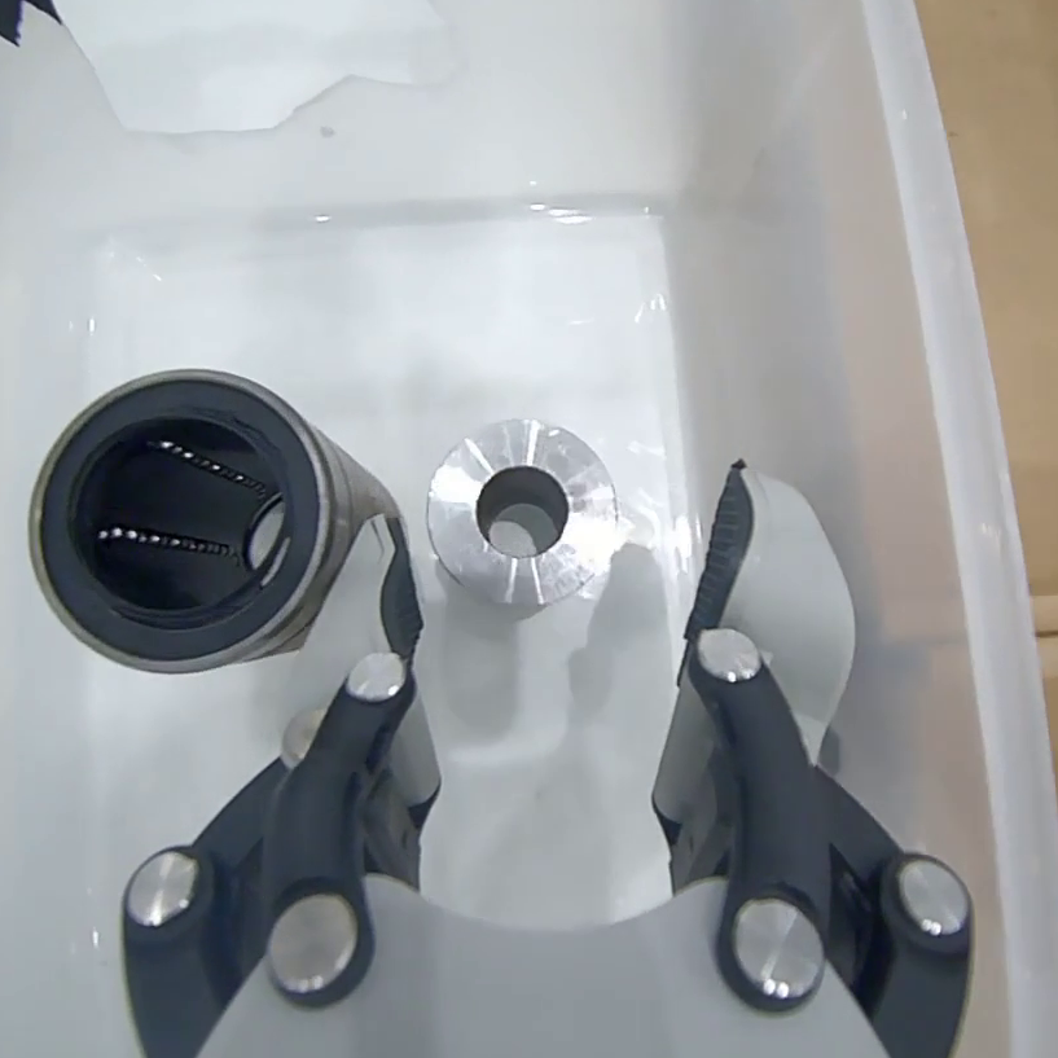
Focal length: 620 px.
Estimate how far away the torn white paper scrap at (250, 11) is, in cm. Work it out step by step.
Real size ≈ 7.3 cm
Edges: (62, 15), (433, 8)
Size in pixels = √((433 - 62)² + (15 - 8)²) = 371 px
Distance = focal length · real size / size in pixels = 620 · 7.3 / 371 = 12.2 cm
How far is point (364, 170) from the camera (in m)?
0.167
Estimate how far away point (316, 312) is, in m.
0.180
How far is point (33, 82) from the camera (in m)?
0.127
